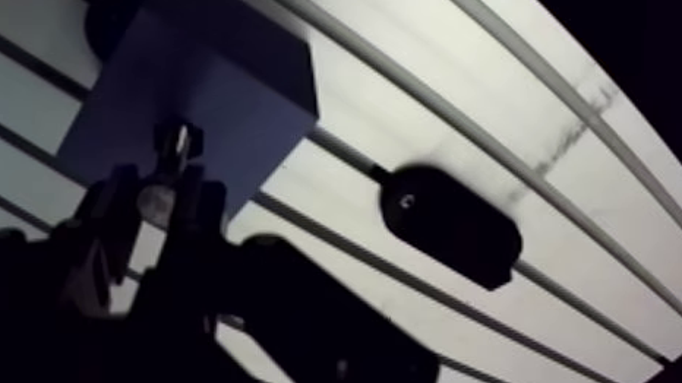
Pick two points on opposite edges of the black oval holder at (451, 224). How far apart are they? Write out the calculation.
Real size ≈ 4.4 cm
Edges: (425, 252), (465, 184)
Size in the image = √((465 - 425)² + (252 - 184)²) = 79 px
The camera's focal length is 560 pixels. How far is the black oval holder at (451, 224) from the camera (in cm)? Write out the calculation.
Distance from the camera = focal length · real size / size in the image = 560 · 4.4 / 79 = 31.2 cm
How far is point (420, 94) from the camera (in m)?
0.28
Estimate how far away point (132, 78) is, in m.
0.19
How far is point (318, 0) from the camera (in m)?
0.25
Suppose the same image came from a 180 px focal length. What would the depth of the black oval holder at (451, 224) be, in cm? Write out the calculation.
Distance from the camera = focal length · real size / size in the image = 180 · 4.4 / 79 = 10.0 cm
